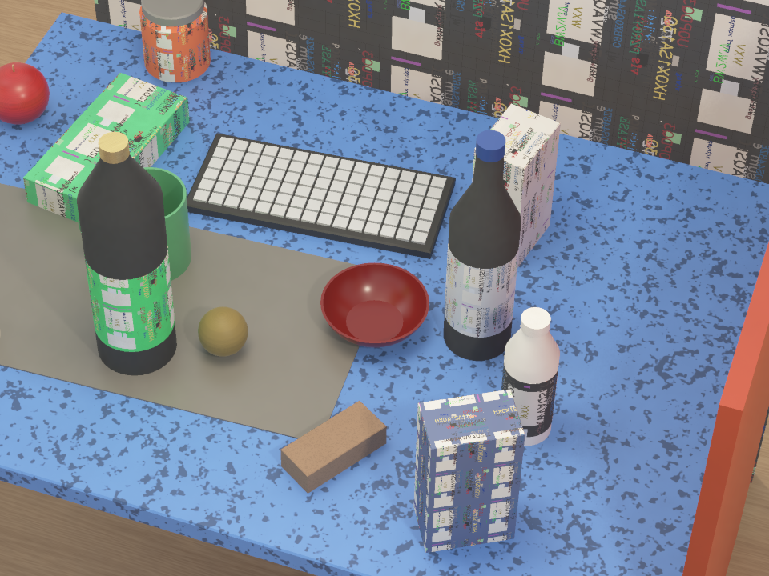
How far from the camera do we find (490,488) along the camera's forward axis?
1.990 meters

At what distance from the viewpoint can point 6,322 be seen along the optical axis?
7.396 feet

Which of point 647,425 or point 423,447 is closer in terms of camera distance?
point 423,447

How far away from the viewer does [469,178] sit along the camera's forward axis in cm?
242.3

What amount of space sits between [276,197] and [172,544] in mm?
743

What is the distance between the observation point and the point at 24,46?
3658mm

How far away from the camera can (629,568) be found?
2.041m

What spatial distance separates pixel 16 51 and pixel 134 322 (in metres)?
1.629

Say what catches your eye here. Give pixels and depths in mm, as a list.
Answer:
- box (110,111): 2430 mm
- keyboard (321,195): 2376 mm

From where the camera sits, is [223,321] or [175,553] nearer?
[223,321]

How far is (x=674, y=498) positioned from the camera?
2.102 metres

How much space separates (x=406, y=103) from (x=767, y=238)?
48.3 cm

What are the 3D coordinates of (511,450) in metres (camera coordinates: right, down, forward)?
(0.124, 0.159, 1.951)

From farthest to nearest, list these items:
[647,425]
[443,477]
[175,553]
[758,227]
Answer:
[175,553]
[758,227]
[647,425]
[443,477]

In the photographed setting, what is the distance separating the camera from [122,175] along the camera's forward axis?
2015 millimetres

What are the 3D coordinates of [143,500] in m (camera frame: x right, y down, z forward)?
(-0.251, 0.222, 2.091)

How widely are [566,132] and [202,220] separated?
1.762 feet

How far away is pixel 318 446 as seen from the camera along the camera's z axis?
2.104 m
